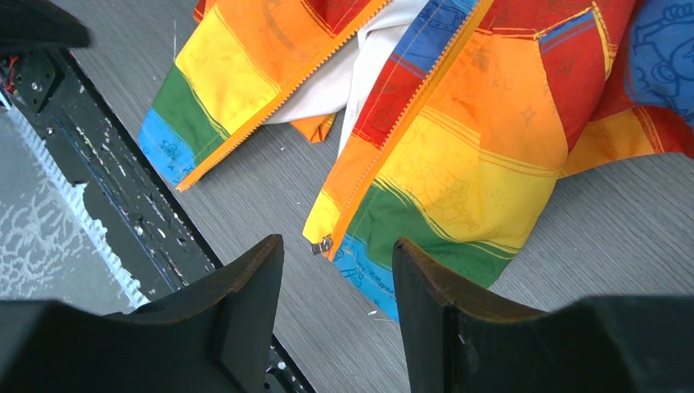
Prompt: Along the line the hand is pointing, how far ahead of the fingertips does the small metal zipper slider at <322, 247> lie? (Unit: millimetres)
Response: ~80 millimetres

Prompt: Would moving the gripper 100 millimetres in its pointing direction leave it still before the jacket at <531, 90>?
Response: no

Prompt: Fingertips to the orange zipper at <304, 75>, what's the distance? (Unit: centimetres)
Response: ~14.8 centimetres

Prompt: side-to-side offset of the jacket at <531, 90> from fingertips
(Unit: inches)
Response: 3.6 inches to the right

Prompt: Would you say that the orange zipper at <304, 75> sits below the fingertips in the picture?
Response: no

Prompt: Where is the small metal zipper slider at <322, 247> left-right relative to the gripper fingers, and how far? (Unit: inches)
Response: 0.6 inches to the left

